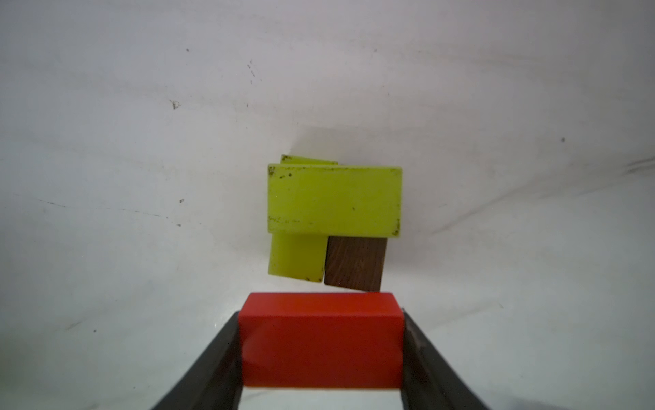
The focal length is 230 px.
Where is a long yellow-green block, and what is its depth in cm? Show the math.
Pixel: (324, 200)
Endpoints: (268, 198), (400, 202)
Size in the image = √((400 − 268)² + (202 − 198)²) = 132 px
Actual size ≈ 5.9 cm
Depth = focal length × actual size / size in the image = 230 × 5.9 / 132 = 10.3 cm
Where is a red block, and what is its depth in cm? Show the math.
Pixel: (319, 340)
Endpoints: (241, 340), (402, 340)
Size in the image = 402 − 241 = 161 px
Actual size ≈ 5.8 cm
Depth = focal length × actual size / size in the image = 230 × 5.8 / 161 = 8.3 cm
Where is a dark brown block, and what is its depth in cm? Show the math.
Pixel: (355, 255)
Endpoints: (326, 258), (383, 265)
Size in the image = √((383 − 326)² + (265 − 258)²) = 57 px
Actual size ≈ 2.9 cm
Depth = focal length × actual size / size in the image = 230 × 2.9 / 57 = 11.7 cm
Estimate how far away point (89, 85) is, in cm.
13.6
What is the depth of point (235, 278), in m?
0.138
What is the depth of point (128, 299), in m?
0.143
